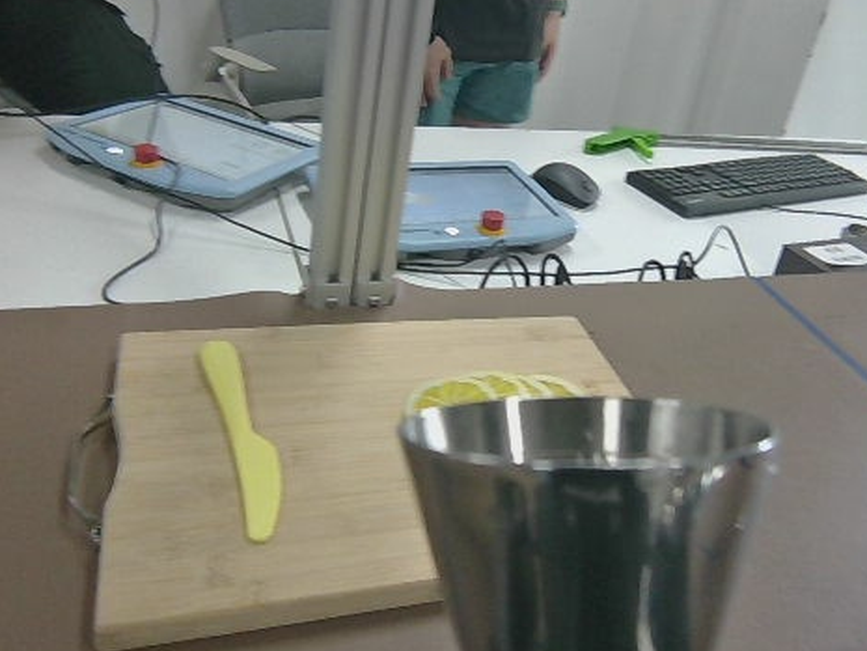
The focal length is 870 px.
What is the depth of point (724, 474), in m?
0.205
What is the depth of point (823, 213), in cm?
133.0
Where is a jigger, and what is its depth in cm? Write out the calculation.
Location: (608, 614)
Opposite edges: (435, 556), (737, 556)
Apparent size = 737 - 435 = 302 px
True size ~ 7.6 cm
Distance = focal length * true size / apparent size = 870 * 7.6 / 302 = 21.9 cm
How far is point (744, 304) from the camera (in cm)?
79.0
